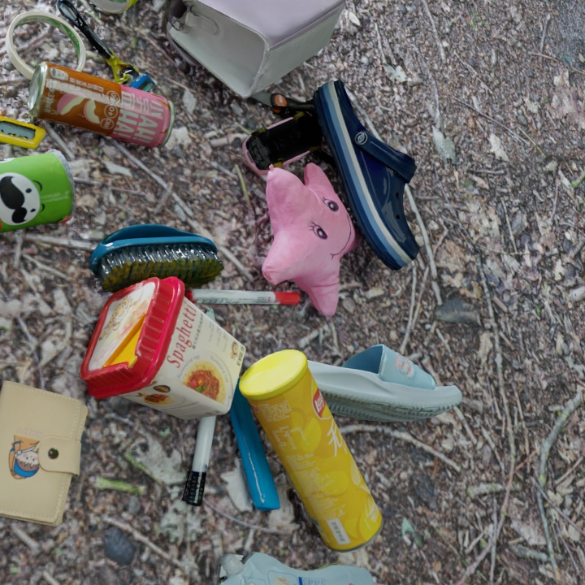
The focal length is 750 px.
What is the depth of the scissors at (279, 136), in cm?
96.1
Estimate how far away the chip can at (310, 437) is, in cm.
75.3
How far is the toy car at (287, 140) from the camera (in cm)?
92.9
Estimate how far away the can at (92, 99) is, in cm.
79.7
